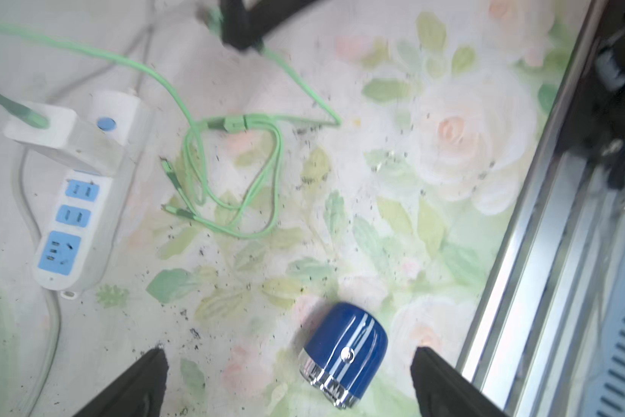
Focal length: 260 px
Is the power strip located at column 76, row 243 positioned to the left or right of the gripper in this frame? left
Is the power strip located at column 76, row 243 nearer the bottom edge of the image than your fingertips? no
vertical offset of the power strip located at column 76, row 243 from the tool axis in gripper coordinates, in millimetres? 39 down
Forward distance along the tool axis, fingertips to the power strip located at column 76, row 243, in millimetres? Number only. 142
